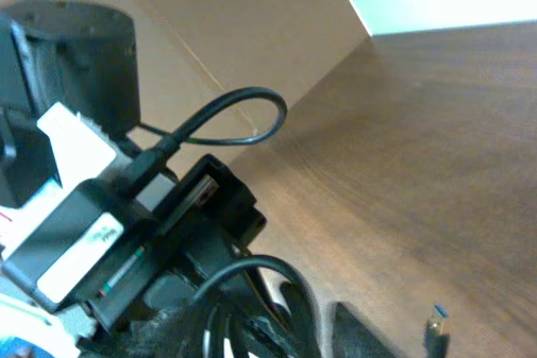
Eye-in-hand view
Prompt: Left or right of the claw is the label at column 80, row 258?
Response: Left, that's it.

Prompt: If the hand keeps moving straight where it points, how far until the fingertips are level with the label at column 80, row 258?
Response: The label at column 80, row 258 is 22 millimeters ahead.

